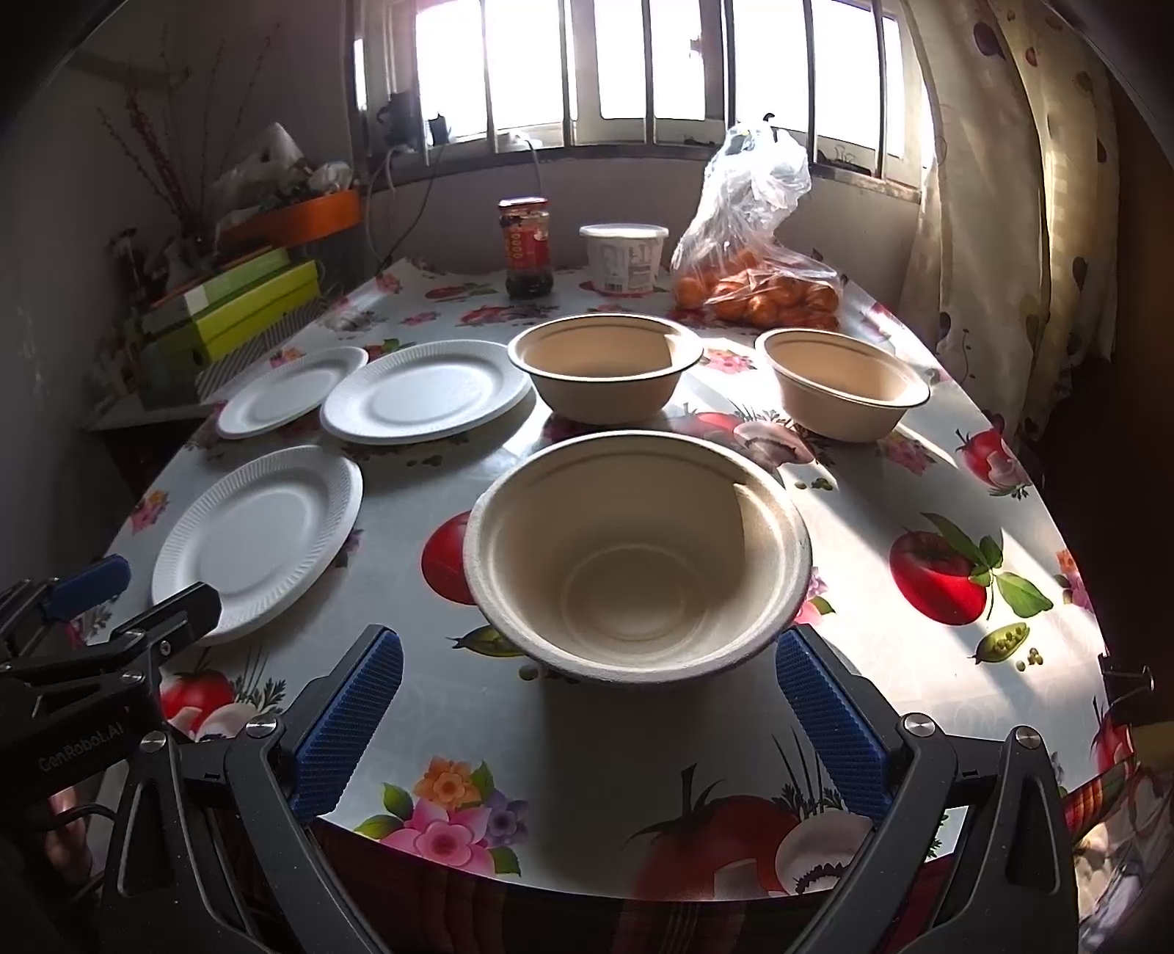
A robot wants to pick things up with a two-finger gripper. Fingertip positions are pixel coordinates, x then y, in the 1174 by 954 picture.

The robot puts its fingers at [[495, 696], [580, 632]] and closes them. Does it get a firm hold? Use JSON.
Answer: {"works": true}

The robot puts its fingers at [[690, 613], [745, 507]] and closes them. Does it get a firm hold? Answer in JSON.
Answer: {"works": false, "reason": "slips"}

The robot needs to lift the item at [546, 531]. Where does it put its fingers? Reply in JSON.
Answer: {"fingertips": [[464, 623], [567, 595]]}

